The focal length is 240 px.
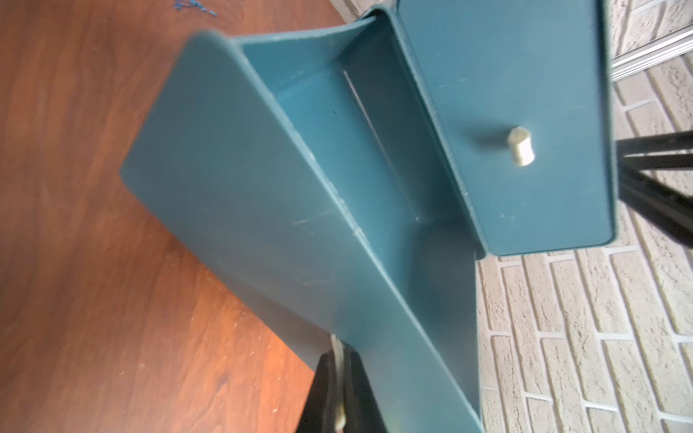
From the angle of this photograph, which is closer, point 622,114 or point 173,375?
point 173,375

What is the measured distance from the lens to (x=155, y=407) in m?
0.14

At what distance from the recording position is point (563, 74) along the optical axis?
114mm

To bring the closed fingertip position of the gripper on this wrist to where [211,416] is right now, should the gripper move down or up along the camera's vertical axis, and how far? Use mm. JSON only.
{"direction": "down", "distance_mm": 73}

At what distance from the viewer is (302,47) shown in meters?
0.09

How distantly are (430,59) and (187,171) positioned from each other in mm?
128

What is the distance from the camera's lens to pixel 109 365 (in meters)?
0.13

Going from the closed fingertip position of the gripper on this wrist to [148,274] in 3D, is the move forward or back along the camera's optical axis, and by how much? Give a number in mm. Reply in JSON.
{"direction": "forward", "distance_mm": 55}

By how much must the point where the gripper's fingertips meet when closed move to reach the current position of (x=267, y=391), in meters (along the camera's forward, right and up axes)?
(0.098, -0.060, -0.079)

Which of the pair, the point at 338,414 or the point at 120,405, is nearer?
the point at 338,414

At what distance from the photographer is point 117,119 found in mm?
154

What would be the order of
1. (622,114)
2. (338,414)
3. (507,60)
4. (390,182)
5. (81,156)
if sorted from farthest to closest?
(622,114)
(390,182)
(81,156)
(507,60)
(338,414)

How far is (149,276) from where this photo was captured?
15.0 centimetres

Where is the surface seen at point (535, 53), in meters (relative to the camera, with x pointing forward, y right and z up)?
(0.112, 0.089, 0.072)

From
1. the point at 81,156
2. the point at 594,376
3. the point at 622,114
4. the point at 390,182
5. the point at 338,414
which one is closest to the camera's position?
the point at 338,414

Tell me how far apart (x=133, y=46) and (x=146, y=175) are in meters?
0.16

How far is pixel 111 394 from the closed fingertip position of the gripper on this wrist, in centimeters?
13.2

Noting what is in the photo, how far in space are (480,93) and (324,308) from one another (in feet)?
0.43

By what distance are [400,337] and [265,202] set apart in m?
0.06

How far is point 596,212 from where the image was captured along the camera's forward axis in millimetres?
149

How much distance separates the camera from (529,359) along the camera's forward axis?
1.717ft

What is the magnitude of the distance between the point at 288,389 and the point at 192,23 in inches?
12.07

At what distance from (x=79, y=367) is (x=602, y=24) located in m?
0.28

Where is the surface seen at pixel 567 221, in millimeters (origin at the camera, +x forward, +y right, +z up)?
(159, 147, -2)

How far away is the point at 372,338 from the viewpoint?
3.32 inches

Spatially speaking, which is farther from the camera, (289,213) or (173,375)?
(173,375)

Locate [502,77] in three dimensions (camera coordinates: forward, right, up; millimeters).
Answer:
(123, 81, 67)
